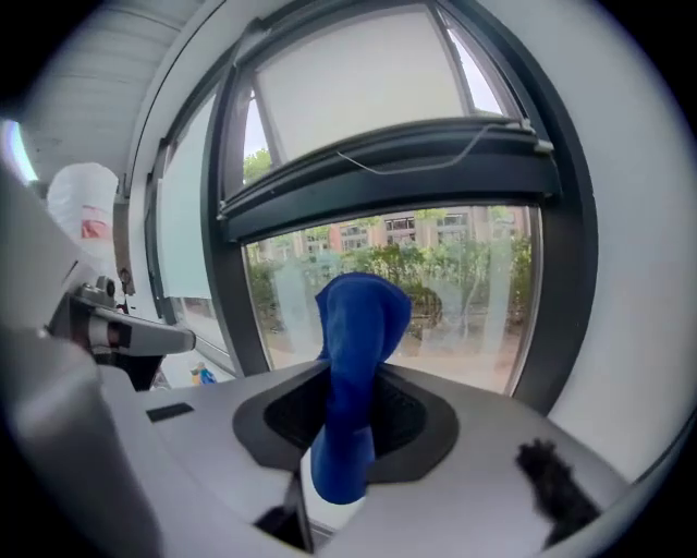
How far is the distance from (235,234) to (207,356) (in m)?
0.993

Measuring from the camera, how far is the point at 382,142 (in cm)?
22.4

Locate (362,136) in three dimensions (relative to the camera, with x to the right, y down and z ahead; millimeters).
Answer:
(21, -257, 239)

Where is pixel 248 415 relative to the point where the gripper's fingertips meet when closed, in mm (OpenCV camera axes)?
(-29, -6, -64)

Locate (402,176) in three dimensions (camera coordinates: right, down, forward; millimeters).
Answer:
(86, -174, 240)

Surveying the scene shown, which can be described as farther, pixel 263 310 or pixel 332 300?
pixel 263 310

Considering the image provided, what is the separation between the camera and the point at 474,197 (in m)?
0.242

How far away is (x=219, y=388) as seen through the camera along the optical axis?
0.054m

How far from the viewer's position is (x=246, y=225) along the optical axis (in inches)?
15.72

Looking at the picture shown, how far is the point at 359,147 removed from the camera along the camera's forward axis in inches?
9.43

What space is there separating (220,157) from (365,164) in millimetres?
532

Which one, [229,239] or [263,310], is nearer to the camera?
[229,239]

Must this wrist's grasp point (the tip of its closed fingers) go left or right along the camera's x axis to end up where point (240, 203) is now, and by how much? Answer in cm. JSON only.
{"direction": "left", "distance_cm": 28.9}

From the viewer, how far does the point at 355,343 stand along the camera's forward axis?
0.088 meters

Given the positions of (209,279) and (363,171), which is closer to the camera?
(363,171)

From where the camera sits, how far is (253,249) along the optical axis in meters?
0.557

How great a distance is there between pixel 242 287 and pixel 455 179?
67.4 centimetres

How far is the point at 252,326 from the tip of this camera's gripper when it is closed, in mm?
606

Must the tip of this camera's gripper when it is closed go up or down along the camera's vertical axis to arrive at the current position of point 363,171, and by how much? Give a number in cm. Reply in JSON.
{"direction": "up", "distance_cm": 24.7}

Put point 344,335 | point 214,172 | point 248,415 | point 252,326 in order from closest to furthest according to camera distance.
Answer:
1. point 248,415
2. point 344,335
3. point 214,172
4. point 252,326

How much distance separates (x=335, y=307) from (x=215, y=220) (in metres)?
0.581

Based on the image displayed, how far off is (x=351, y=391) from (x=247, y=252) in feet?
2.098

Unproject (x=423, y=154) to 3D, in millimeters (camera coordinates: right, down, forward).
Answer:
(118, -206, 216)

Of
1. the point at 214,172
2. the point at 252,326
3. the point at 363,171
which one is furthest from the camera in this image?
the point at 252,326

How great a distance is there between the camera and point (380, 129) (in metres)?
0.226

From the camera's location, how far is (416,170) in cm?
23.0

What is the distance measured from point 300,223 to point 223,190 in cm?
31.6
